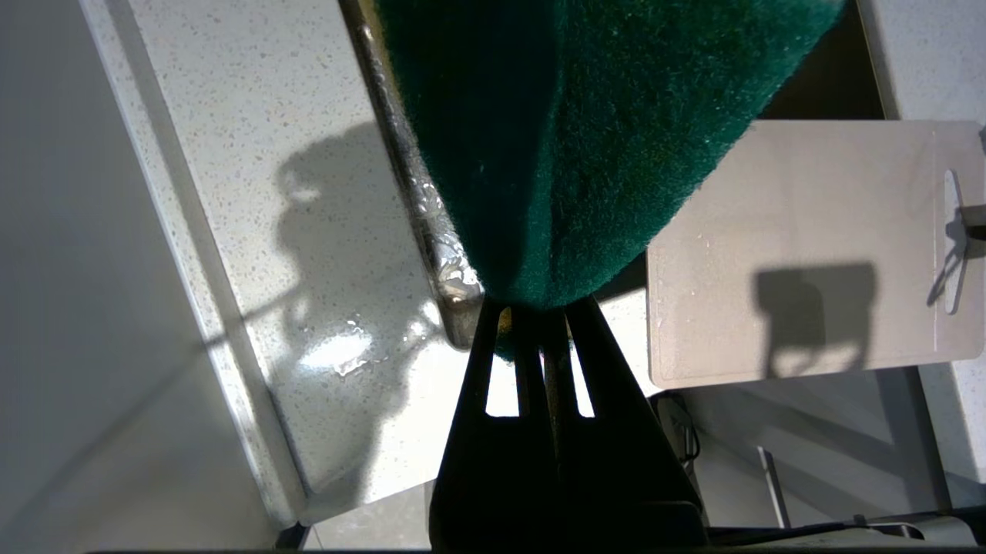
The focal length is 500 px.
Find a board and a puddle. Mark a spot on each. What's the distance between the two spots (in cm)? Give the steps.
Board: pixel (801, 238), depth: about 41.9 cm
Puddle: pixel (339, 353), depth: about 41.8 cm
Difference across the image: about 39.8 cm
Depth difference = 41.9 - 41.8 = 0.1 cm
Straight-line distance = sqrt(difference across the image^2 + depth difference^2) = sqrt(39.8^2 + 0.1^2) = 39.8 cm
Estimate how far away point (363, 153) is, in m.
0.351
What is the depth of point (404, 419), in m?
0.434
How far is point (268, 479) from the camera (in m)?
0.378
